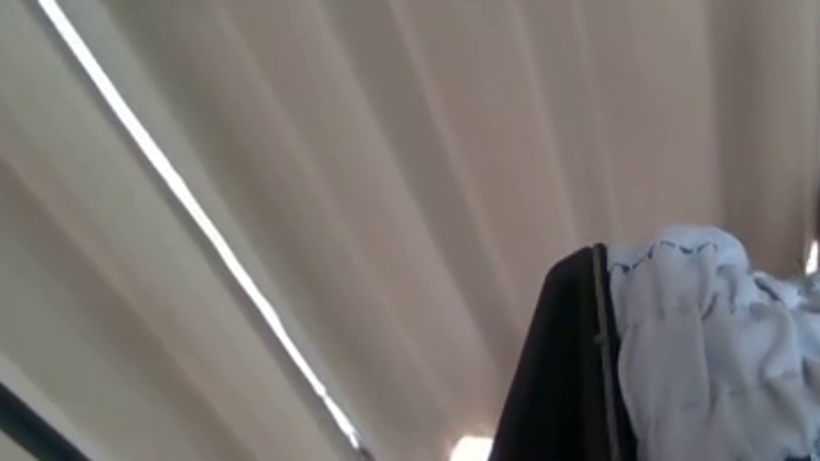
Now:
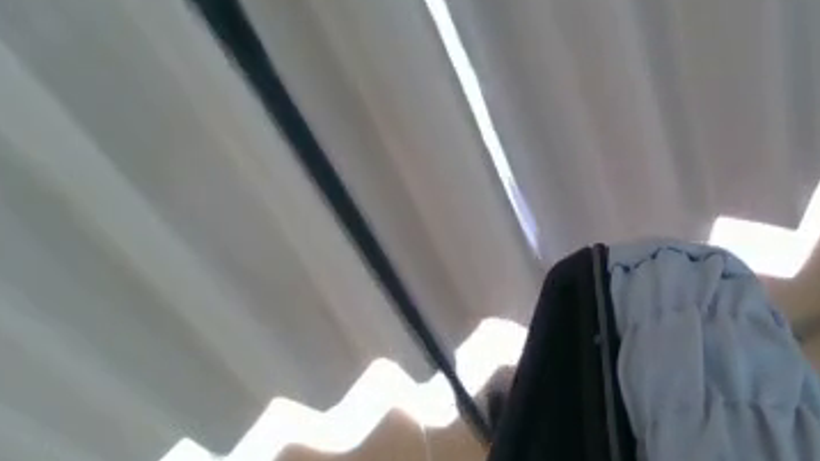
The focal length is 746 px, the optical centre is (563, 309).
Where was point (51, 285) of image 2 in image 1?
out of view
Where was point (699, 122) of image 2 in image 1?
[507, 294]
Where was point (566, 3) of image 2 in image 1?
[352, 203]
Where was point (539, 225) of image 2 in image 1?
[353, 414]
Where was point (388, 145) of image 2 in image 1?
[174, 355]
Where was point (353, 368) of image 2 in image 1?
out of view
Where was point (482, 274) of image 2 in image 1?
out of view
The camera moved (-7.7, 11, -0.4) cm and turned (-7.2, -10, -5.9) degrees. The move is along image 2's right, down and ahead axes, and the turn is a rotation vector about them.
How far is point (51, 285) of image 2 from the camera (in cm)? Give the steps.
In image 1: out of view, so can't triangulate
Depth ≈ 93.6 cm
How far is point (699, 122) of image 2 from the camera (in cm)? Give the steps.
In image 1: (507, 294)
Lens distortion: small
Corrected for the turn = (507, 294) rotated by (7.2, 10, 5.9) degrees = (644, 200)
Parallax in y = 200 - 122 = 78 px
Pixels from centre = 200 - 309 = -109 px
Depth = (focal length × move down - pixels from centre × move ahead) / parallax = (746 × 11 - (-109) × (-0.4)) / 78 = (8206 - 43.6) / 78 = 8162.4 / 78 = 104.6 cm
